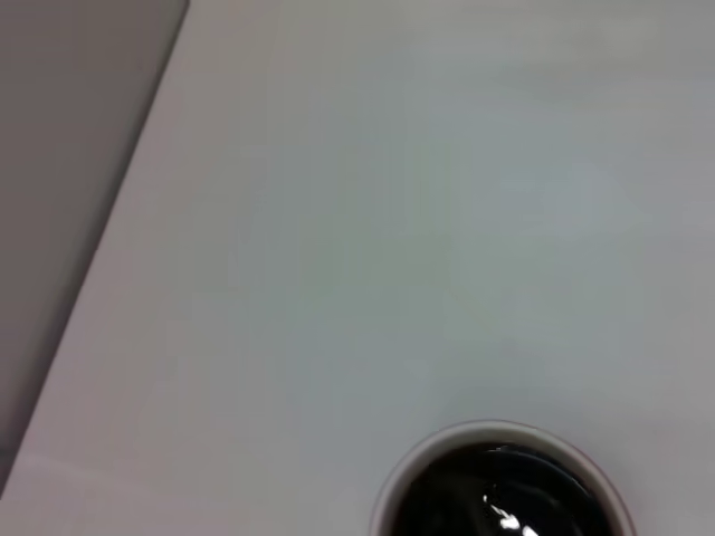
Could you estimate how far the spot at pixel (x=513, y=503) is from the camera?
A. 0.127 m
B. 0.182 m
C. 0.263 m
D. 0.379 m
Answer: C
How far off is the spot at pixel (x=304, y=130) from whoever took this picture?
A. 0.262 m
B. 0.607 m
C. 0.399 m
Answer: C
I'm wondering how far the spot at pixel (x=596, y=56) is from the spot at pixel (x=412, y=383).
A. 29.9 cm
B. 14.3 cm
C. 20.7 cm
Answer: C
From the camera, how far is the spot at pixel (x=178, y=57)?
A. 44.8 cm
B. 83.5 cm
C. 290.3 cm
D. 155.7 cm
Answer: A
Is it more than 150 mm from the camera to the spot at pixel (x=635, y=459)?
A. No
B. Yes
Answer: B
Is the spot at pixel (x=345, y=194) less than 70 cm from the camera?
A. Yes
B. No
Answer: A
